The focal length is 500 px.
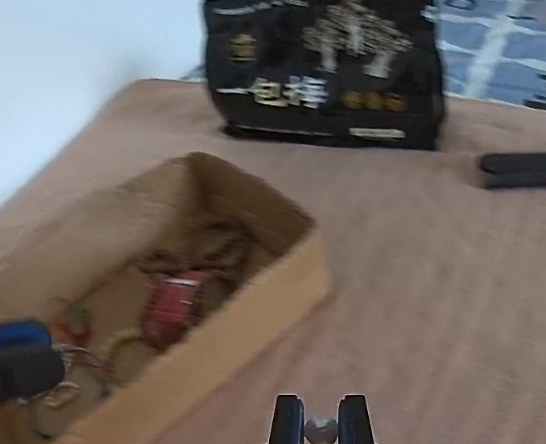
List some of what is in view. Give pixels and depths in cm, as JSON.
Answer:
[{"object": "pink bed", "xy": [532, 351], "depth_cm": 26.3}]

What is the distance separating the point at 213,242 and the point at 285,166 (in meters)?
0.119

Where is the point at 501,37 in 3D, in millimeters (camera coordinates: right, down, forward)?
(342, -295, 673)

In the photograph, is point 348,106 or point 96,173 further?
point 96,173

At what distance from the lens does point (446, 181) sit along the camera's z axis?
407 mm

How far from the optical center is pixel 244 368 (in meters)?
0.304

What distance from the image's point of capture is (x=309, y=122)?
476mm

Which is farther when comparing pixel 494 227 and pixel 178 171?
pixel 178 171

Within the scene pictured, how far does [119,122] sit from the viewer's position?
638 mm

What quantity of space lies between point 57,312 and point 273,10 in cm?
32.8

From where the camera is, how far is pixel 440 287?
0.319 meters

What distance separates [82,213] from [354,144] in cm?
25.9

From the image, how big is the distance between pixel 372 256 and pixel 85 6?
21.11 inches

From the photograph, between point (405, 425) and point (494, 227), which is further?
point (494, 227)

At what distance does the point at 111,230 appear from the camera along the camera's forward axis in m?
0.395

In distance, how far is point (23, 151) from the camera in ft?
1.932

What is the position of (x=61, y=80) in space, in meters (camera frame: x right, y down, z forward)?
(-0.287, -0.196, 0.614)

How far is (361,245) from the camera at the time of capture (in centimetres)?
36.8
